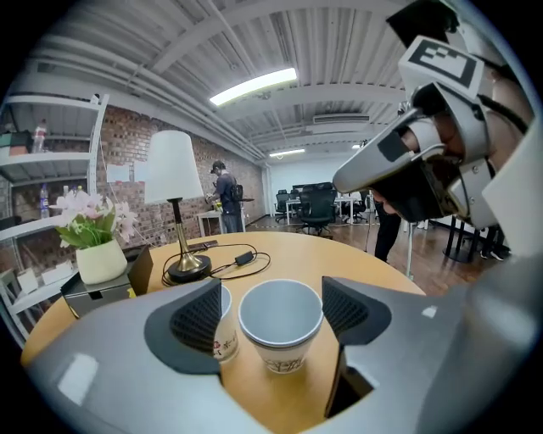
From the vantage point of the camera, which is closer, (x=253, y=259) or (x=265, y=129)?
(x=253, y=259)

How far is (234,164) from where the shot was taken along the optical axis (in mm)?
3535

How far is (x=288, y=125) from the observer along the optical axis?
3.102 m

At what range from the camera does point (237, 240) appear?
0.601m

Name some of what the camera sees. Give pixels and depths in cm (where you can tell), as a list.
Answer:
- potted flower (94,241)
- lamp (179,213): 30.0 cm

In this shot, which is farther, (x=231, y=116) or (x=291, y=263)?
(x=231, y=116)

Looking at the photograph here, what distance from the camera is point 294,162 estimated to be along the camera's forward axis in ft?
16.044

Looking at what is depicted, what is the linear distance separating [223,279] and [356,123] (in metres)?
3.810

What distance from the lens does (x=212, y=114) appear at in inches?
71.49

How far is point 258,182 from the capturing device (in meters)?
5.292

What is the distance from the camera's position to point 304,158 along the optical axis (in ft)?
15.337

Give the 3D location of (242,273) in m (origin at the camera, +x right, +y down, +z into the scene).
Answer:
(-0.073, 0.147, 0.313)

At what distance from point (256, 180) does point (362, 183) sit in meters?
5.279

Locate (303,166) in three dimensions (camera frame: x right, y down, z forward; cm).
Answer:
(132.3, -203.8, 483.7)

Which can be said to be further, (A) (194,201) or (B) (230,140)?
(B) (230,140)

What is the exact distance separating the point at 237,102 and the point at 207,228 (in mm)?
2557

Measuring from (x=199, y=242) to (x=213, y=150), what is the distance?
280.1cm

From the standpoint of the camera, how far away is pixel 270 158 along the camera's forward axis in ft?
16.580
